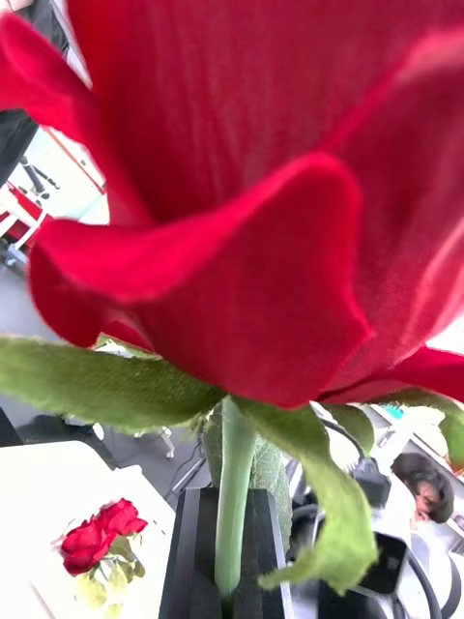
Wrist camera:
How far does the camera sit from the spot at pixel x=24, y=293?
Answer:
Approx. 462 cm.
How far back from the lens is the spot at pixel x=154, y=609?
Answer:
Approx. 64 cm.
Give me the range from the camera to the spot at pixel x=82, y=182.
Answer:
Approx. 516 cm.
